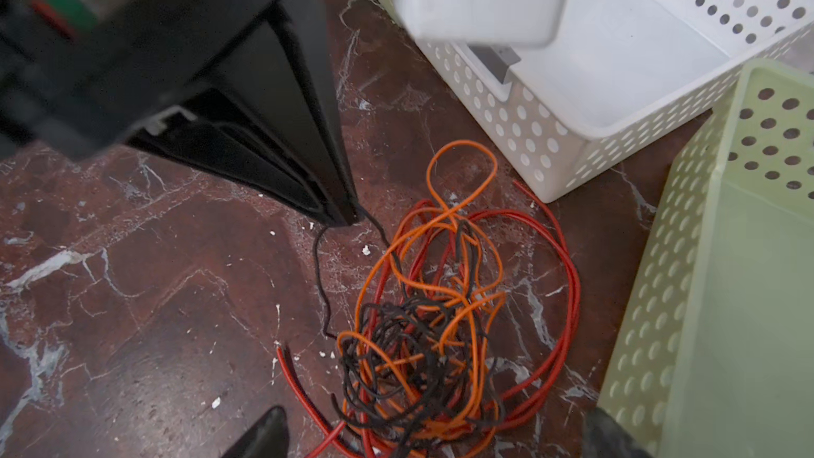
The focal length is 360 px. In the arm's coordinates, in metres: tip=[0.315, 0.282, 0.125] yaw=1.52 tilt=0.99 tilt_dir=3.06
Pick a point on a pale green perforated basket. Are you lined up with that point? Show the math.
Pale green perforated basket: pixel (778, 374)
Going straight down, the gripper lands at: (417, 431)
Error right in the image ~ 0.219 m
Error up in the image ~ 0.027 m
Image right, in the arm's axes = (cos(yaw), sin(yaw)) = (cos(1.52), sin(1.52)) = (0.051, 0.999)
Image up, in the arm's axes = (-sin(yaw), cos(yaw)) = (-0.999, 0.051)
Move = error right * image right + error up * image up = 0.219 * (0.051, 0.999) + 0.027 * (-0.999, 0.051) = (-0.016, 0.220) m
New position = tip + move = (0.315, 0.282) + (-0.016, 0.220) = (0.299, 0.502) m
Length of the move = sqrt((-0.016)**2 + 0.220**2) = 0.221 m
Lined up (within 0.02 m)? 0.221 >= 0.02, so no
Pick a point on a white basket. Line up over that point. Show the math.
White basket: pixel (662, 28)
Going straight down, the gripper lands at: (417, 431)
Error right in the image ~ 0.244 m
Error up in the image ~ 0.332 m
Image right, in the arm's axes = (cos(yaw), sin(yaw)) = (cos(1.52), sin(1.52)) = (0.051, 0.999)
Image up, in the arm's axes = (-sin(yaw), cos(yaw)) = (-0.999, 0.051)
Move = error right * image right + error up * image up = 0.244 * (0.051, 0.999) + 0.332 * (-0.999, 0.051) = (-0.319, 0.261) m
New position = tip + move = (0.315, 0.282) + (-0.319, 0.261) = (-0.004, 0.543) m
Length of the move = sqrt((-0.319)**2 + 0.261**2) = 0.412 m
Lined up before moving (within 0.02 m)? 0.412 >= 0.02, so no
